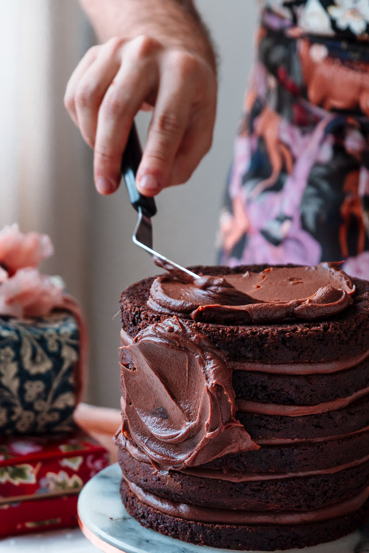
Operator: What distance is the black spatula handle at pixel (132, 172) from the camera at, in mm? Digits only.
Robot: 638
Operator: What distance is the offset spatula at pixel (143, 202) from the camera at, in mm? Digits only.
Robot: 630
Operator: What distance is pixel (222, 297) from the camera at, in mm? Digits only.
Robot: 518
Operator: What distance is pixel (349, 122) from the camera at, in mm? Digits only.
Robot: 692
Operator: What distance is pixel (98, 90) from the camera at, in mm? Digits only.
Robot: 629
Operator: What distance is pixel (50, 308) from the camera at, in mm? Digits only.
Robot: 701
